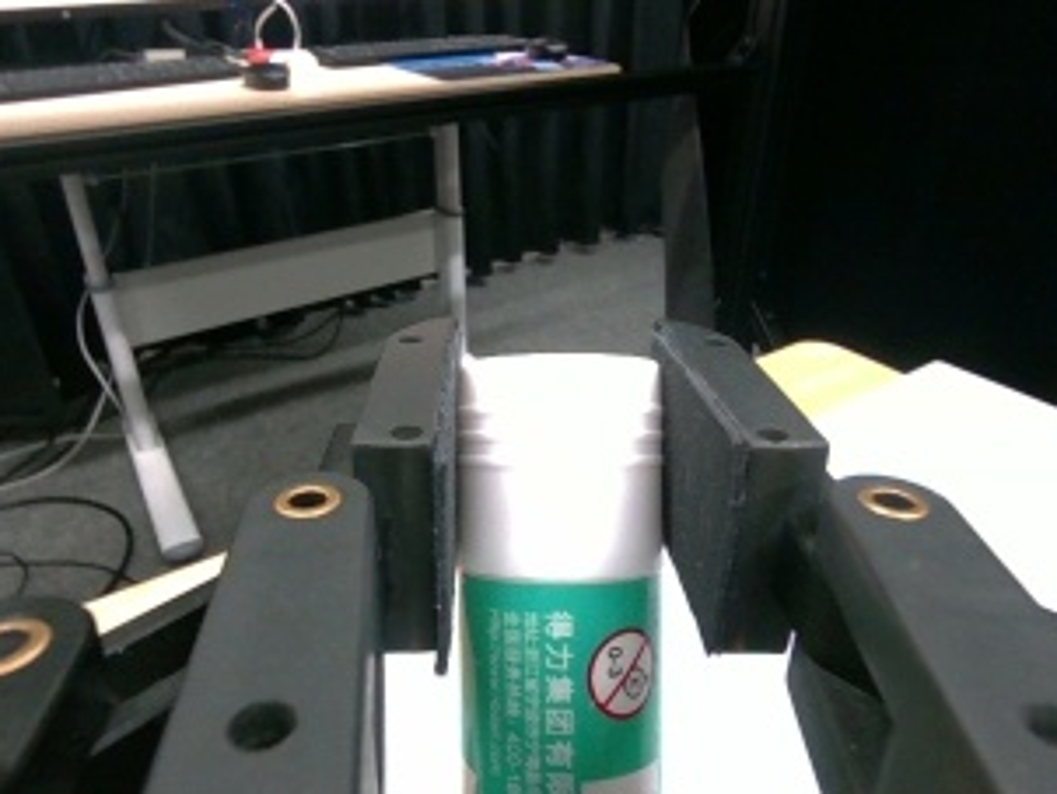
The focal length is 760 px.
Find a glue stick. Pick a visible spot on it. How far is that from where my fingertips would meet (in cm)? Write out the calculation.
Where the fingertips would meet: pixel (567, 434), depth ≈ 11.2 cm
Glue stick: pixel (558, 410), depth ≈ 9.1 cm
Forward = object depth - fingertip depth = 9.1 - 11.2 = -2.1 cm
Right of the fingertips ≈ -0.3 cm
Down from the fingertips ≈ -0.3 cm
Straight-line distance = √(forward² + right² + down²) = √((-2.1)² + (-0.3)² + (-0.3)²) = 2.1 cm
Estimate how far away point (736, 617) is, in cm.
8.2
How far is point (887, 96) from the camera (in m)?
1.099
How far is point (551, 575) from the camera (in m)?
0.090
